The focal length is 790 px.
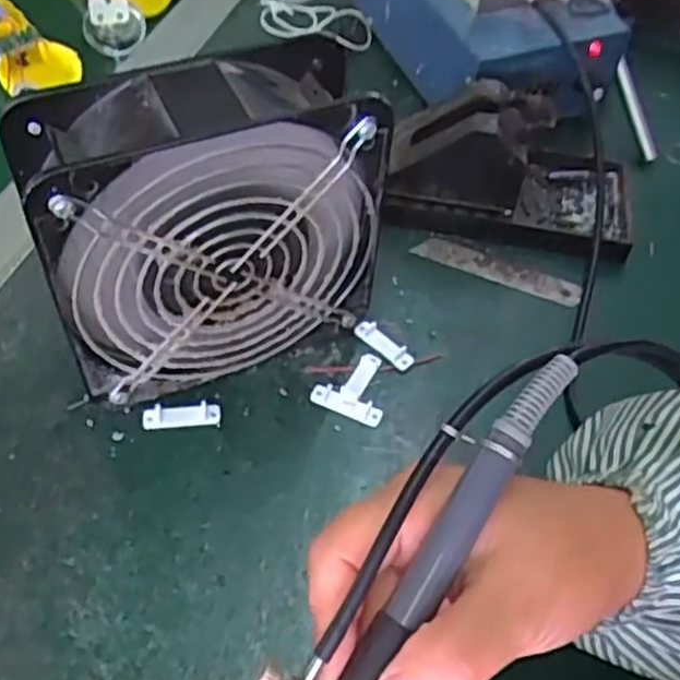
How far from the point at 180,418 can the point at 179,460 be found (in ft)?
0.072

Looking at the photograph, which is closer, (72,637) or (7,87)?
(72,637)

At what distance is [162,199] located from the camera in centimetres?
29.6

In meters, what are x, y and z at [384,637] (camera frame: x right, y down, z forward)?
(0.013, 0.087, 0.230)

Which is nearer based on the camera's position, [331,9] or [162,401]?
[162,401]

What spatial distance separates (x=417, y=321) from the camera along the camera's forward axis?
434 mm

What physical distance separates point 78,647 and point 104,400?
115 millimetres

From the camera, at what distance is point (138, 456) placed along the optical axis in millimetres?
376

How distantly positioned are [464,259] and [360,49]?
22.2 centimetres

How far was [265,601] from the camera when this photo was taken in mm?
336

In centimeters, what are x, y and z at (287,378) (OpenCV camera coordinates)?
(-2.7, 2.0, 40.8)

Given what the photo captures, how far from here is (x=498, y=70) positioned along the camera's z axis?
484 millimetres

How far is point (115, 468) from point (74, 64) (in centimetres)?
31.6

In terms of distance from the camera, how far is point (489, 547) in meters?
0.243

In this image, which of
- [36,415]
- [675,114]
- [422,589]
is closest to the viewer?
[422,589]

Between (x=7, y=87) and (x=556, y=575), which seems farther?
(x=7, y=87)

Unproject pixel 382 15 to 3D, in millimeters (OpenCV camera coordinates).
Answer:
(31, -240, 581)

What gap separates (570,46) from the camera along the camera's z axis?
19.41 inches

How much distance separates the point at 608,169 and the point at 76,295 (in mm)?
347

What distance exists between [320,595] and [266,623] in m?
0.105

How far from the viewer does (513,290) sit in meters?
0.456

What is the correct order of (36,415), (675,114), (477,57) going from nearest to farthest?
(36,415) < (477,57) < (675,114)

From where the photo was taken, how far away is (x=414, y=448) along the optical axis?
38.8cm
